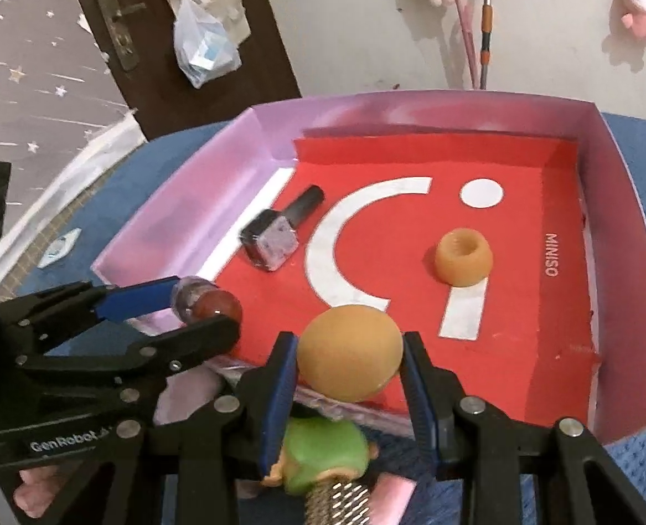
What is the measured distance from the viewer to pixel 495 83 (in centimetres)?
103.6

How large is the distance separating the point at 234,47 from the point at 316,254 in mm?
978

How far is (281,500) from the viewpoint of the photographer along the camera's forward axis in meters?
0.139

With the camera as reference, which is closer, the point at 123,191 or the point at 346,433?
the point at 346,433

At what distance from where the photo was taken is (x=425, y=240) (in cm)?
22.4

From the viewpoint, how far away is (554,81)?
2.974 ft

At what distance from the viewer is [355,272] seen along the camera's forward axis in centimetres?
22.4

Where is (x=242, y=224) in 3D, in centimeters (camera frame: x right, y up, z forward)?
(-7.4, 3.4, 30.2)

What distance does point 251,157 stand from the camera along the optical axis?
0.336 metres

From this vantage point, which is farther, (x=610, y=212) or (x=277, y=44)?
(x=277, y=44)

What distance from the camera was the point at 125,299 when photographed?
0.582ft

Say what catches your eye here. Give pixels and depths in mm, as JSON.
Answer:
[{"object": "red tray", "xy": [552, 256], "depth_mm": 177}]

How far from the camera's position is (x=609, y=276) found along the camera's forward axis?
0.438 ft

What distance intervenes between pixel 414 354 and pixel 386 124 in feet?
0.740

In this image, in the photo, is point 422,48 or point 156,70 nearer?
point 156,70

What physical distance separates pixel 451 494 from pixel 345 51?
1.469 m

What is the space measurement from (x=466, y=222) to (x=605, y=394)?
14.9 centimetres

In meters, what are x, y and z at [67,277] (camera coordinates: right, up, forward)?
(-0.348, -0.022, 0.365)
